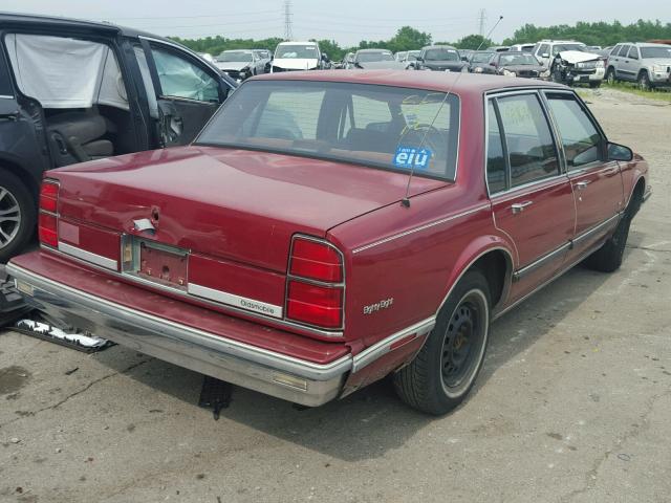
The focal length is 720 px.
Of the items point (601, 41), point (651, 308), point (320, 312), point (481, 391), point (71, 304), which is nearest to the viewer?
point (320, 312)

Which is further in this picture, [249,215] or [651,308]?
[651,308]

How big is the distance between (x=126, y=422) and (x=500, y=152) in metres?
2.32

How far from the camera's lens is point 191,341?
9.36 feet

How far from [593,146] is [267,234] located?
3.26 meters

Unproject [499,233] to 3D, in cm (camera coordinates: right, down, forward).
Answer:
(83, -9, 363)

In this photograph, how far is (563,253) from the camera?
4.58 m

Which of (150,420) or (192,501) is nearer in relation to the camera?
(192,501)

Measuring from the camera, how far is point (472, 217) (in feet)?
11.2

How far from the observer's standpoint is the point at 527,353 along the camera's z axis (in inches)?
171

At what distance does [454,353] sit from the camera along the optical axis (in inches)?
141

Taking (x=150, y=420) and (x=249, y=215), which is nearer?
(x=249, y=215)

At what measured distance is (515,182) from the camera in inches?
153

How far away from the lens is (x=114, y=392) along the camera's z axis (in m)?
3.60

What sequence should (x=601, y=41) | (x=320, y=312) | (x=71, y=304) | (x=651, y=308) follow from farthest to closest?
(x=601, y=41), (x=651, y=308), (x=71, y=304), (x=320, y=312)

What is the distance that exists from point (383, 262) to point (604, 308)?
3.04m

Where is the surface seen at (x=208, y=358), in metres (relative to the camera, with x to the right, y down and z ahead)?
(-0.50, 0.43, 2.84)

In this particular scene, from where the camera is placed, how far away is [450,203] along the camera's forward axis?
328 centimetres

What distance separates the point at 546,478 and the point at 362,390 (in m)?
1.06

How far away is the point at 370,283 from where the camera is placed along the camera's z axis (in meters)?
2.76

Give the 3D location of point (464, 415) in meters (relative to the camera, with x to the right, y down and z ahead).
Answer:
(0.64, 0.81, 3.55)

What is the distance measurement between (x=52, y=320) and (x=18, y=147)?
1.70 m

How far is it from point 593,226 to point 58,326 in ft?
11.9
